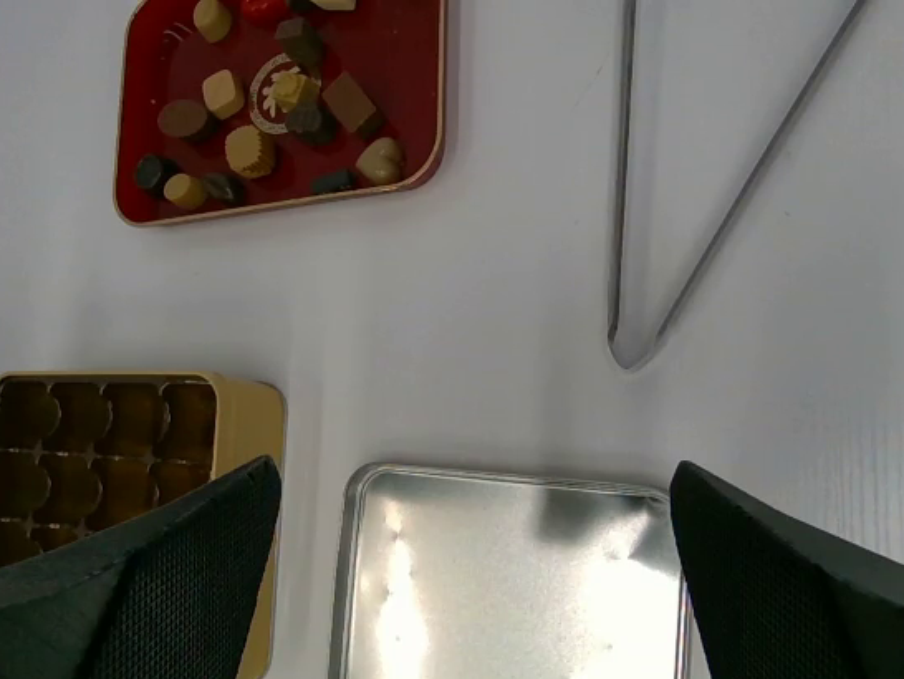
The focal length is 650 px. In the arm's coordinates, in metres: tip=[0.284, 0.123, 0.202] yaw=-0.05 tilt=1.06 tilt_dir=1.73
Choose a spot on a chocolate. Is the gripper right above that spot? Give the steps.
Chocolate: at (310, 123)
Where the gripper would land: (609, 486)
Offset right in the image ≈ -0.168 m
Offset up in the image ≈ 0.214 m
Image right, in the arm's axes = (cos(yaw), sin(yaw)) = (cos(-0.05), sin(-0.05)) = (0.999, -0.050)
Image up, in the arm's axes = (-sin(yaw), cos(yaw)) = (0.050, 0.999)
Move = offset right · image right + offset up · image up = -0.168 · (0.999, -0.050) + 0.214 · (0.050, 0.999) = (-0.157, 0.222) m
New position = tip + move = (0.284, 0.123) + (-0.157, 0.222) = (0.127, 0.345) m
Distance to move = √((-0.157)² + 0.222²) = 0.272 m
Lined up (within 0.02 m)? 0.272 ≥ 0.02, so no
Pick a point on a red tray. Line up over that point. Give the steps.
Red tray: at (388, 42)
Where the gripper would land: (609, 486)
Offset right in the image ≈ -0.126 m
Offset up in the image ≈ 0.268 m
Image right, in the arm's axes = (cos(yaw), sin(yaw)) = (cos(-0.05), sin(-0.05)) = (0.999, -0.050)
Image up, in the arm's axes = (-sin(yaw), cos(yaw)) = (0.050, 0.999)
Move = offset right · image right + offset up · image up = -0.126 · (0.999, -0.050) + 0.268 · (0.050, 0.999) = (-0.112, 0.274) m
New position = tip + move = (0.284, 0.123) + (-0.112, 0.274) = (0.172, 0.397) m
Distance to move = √((-0.112)² + 0.274²) = 0.296 m
Already lined up (within 0.02 m)? 0.296 ≥ 0.02, so no
